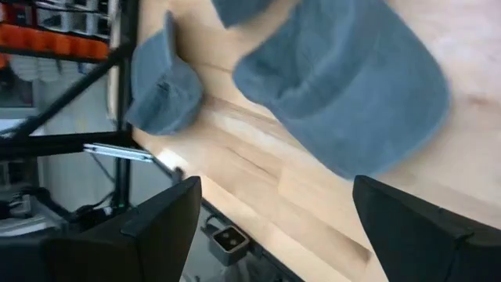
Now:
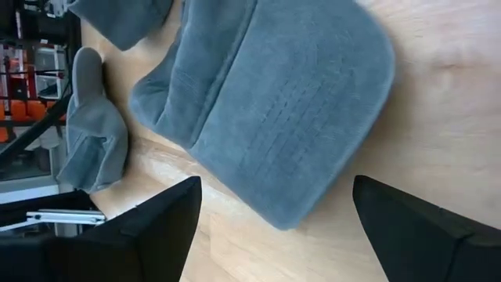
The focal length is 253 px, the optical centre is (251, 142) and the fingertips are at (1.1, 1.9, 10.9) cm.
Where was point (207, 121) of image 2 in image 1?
[323, 111]
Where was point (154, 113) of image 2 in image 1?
[275, 92]
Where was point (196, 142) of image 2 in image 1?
[305, 118]
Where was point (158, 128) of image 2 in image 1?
[280, 104]
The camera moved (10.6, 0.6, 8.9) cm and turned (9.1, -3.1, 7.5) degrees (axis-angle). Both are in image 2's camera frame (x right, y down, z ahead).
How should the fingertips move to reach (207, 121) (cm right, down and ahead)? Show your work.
In image 1: (323, 111)
Lens distortion: small
Corrected for the turn = (323, 111) rotated by (-9.1, 3.1, -7.5) degrees = (335, 141)
Shift in x = 335 − 207 = 128 px
Pixels from centre = 335 − 251 = 84 px
Depth = (focal length × move right − pixels from centre × move ahead) / shift = (253 × 10.6 − 84 × 8.9) / 128 = (2681.8 − 747.6) / 128 = 1934.2 / 128 = 15.1 cm
Right of the camera = (x − centre x) × depth / focal length = (207 − 251) × 15.1 / 253 = -2.6 cm
Down from the camera = (y − centre y) × depth / focal length = (121 − 142) × 15.1 / 253 = -1.3 cm
Offset = (right, down, depth) − fingertips = (-2.6, -1.3, 15.1) − (1.1, 1.9, 10.9) = (-3.7, -3.2, 4.2) cm
If I closed now, would that point be between the fingertips? no
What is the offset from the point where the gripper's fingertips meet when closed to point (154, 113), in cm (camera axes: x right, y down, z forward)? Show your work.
In image 1: (275, 92)
Lens distortion: small
Corrected for the turn = (275, 92) rotated by (-9.1, 3.1, -7.5) degrees = (284, 129)
Shift in x = 284 − 154 = 130 px
Pixels from centre = 284 − 251 = 33 px
Depth = (focal length × move right − pixels from centre × move ahead) / shift = (253 × 10.6 − 33 × 8.9) / 130 = (2681.8 − 293.7) / 130 = 2388.1 / 130 = 18.4 cm
Right of the camera = (x − centre x) × depth / focal length = (154 − 251) × 18.4 / 253 = -7.1 cm
Down from the camera = (y − centre y) × depth / focal length = (113 − 142) × 18.4 / 253 = -2.1 cm
Offset = (right, down, depth) − fingertips = (-7.1, -2.1, 18.4) − (1.1, 1.9, 10.9) = (-8.2, -4.0, 7.5) cm
If I closed now, would that point be between the fingertips? no
